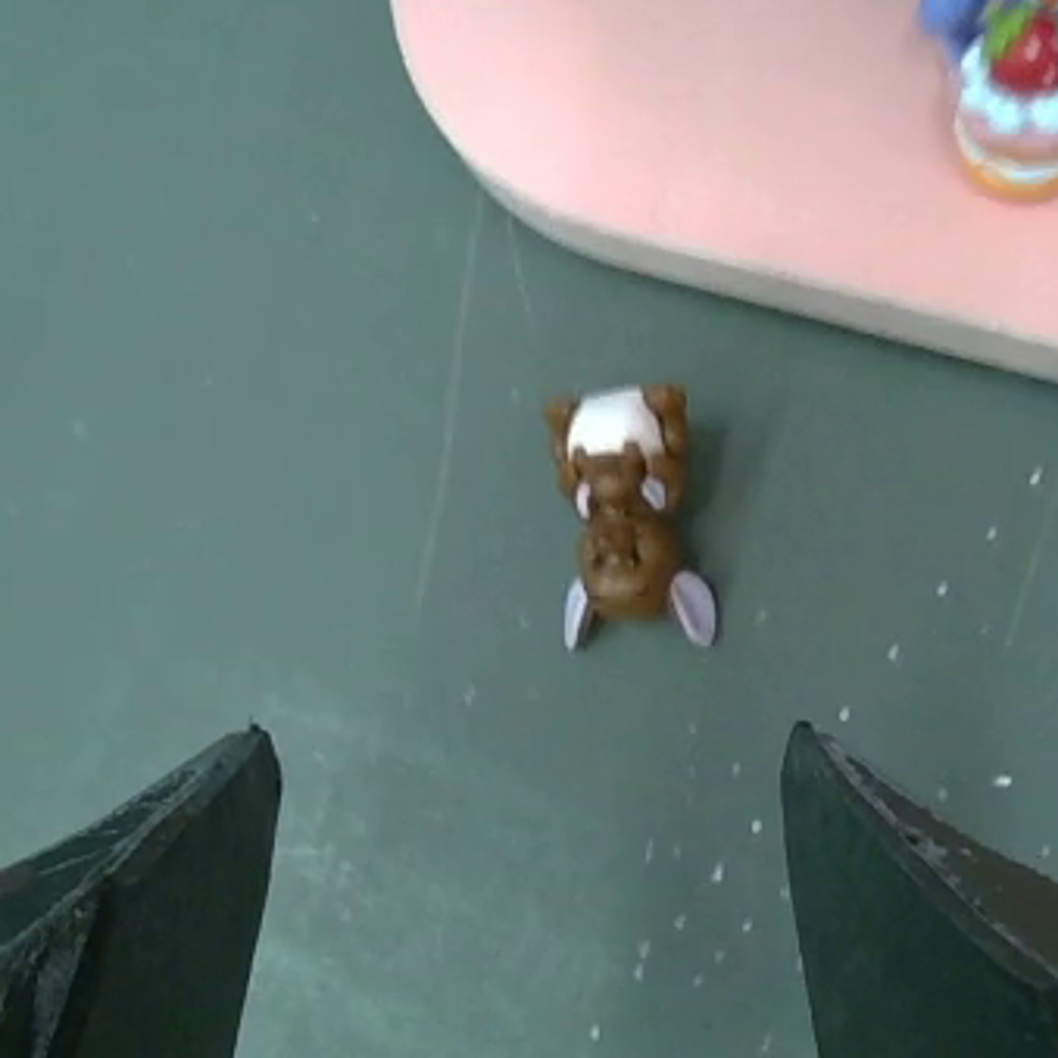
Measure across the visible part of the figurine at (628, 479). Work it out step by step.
Actual span: about 4.5 cm
Opposite edges: (621, 388), (640, 618)
Apparent span = sqrt((640 - 621)^2 + (618 - 388)^2) = 231 px
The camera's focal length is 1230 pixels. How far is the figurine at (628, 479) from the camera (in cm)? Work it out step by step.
Depth = focal length * actual span / apparent span = 1230 * 4.5 / 231 = 24.0 cm
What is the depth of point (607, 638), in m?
0.25
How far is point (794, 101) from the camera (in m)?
0.24
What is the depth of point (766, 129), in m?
0.24
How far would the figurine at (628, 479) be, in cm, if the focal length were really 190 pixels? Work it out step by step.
Depth = focal length * actual span / apparent span = 190 * 4.5 / 231 = 3.7 cm
